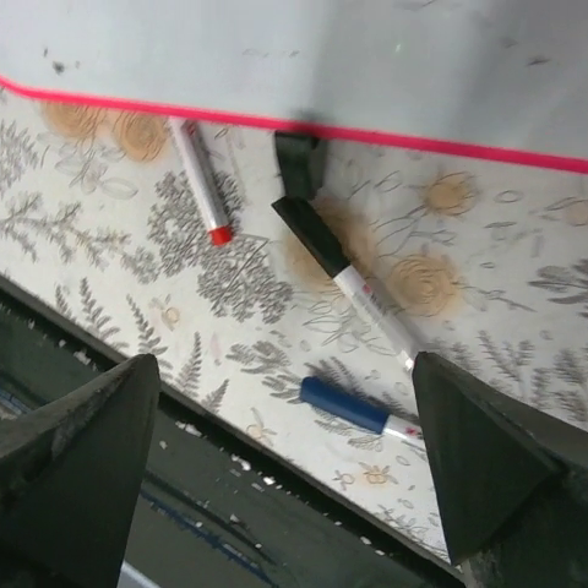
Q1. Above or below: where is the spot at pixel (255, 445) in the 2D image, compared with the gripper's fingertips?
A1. below

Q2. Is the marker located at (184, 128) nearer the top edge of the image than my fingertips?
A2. yes

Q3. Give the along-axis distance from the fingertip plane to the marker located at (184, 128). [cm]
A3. approx. 12.6 centimetres

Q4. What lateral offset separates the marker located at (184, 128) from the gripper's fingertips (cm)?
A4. 4.5 centimetres to the left

